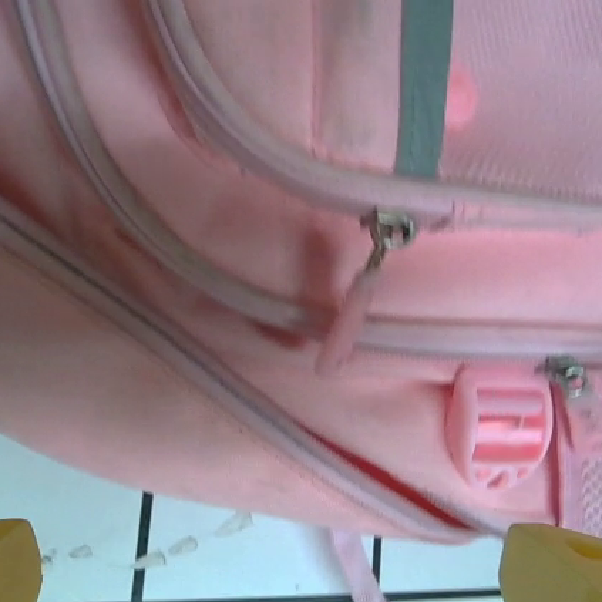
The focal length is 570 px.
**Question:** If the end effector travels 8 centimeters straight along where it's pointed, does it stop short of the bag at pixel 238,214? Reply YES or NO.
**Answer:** NO

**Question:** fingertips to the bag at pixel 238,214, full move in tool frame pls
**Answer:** left by 0.7 centimeters; up by 4.1 centimeters; forward by 6.5 centimeters

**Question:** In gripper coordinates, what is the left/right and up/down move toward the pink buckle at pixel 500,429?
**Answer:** right by 7.0 centimeters; down by 2.6 centimeters

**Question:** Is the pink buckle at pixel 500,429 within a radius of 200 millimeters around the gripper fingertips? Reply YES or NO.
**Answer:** YES

